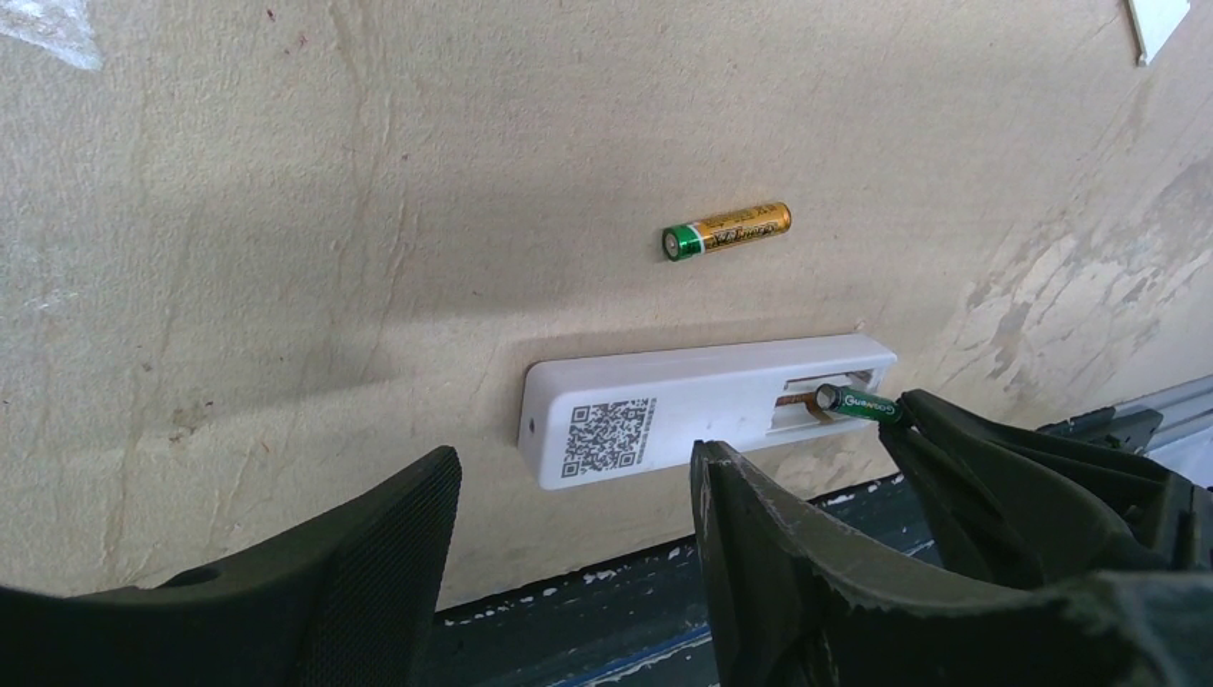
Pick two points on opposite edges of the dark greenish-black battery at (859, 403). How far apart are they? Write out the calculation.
True span ≈ 3.3 cm
Opposite edges: (815, 394), (902, 412)
Apparent span = √((902 − 815)² + (412 − 394)²) = 89 px
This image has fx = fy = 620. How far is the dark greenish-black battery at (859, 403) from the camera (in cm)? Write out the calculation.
Depth = focal length × true span / apparent span = 620 × 3.3 / 89 = 23.0 cm
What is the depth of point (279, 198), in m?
0.133
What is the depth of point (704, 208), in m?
0.188
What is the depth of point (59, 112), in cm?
11.0
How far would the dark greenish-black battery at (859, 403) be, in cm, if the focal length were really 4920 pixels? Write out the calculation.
Depth = focal length × true span / apparent span = 4920 × 3.3 / 89 = 182.4 cm
